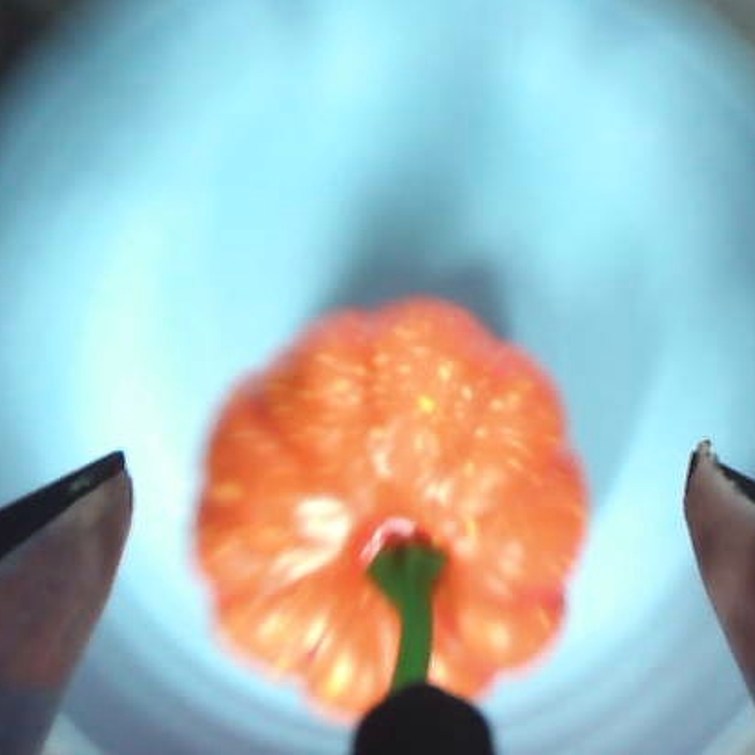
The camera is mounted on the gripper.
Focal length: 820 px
Looking down the gripper's axis, the fingertips are behind the orange pumpkin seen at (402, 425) by 0.4 in.
